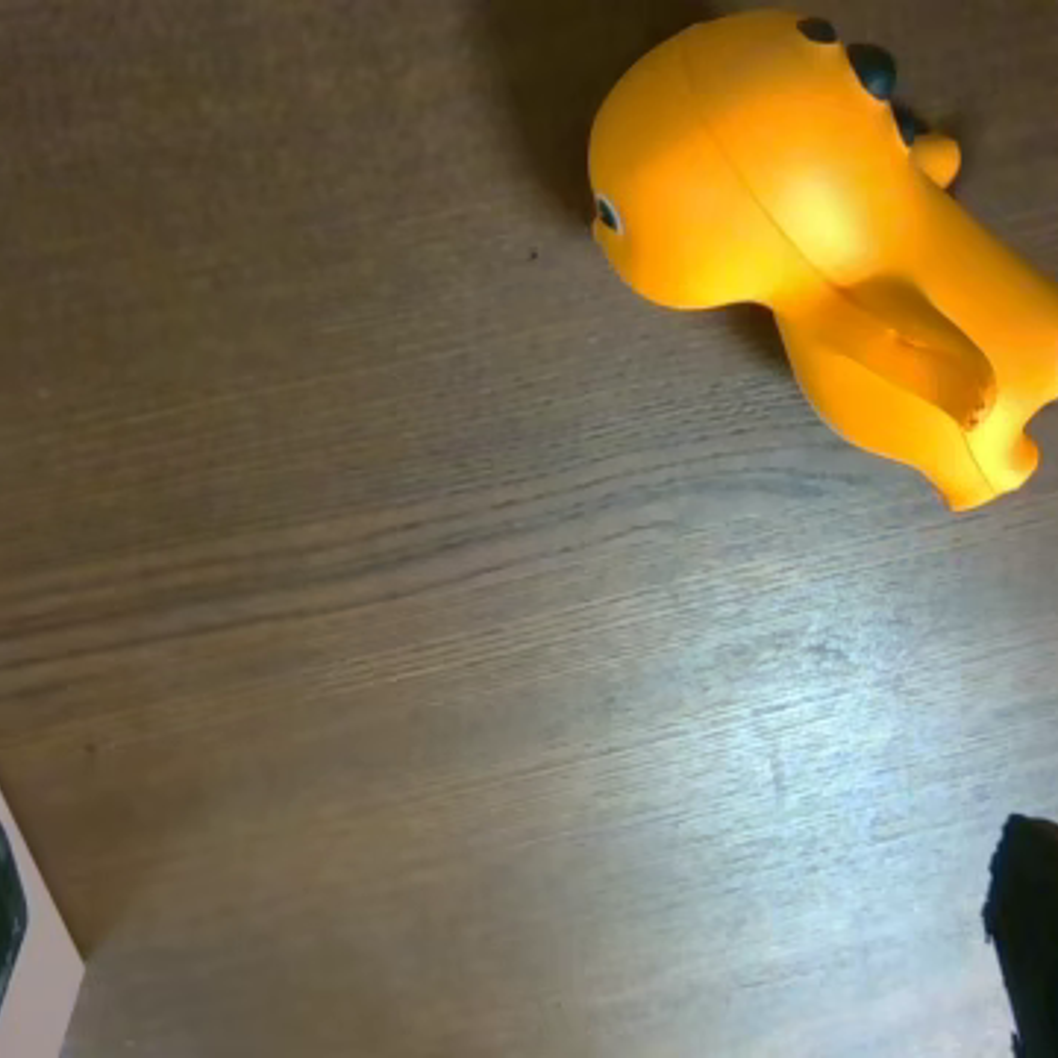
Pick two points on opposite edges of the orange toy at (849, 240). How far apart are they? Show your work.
Physical size ≈ 12.6 cm
Edge pixels: (632, 71), (1051, 398)
Apparent size = sqrt((1051 - 632)^2 + (398 - 71)^2) = 531 px
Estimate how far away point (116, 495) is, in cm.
26.2
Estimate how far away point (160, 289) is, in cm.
24.7
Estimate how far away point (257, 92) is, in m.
0.235
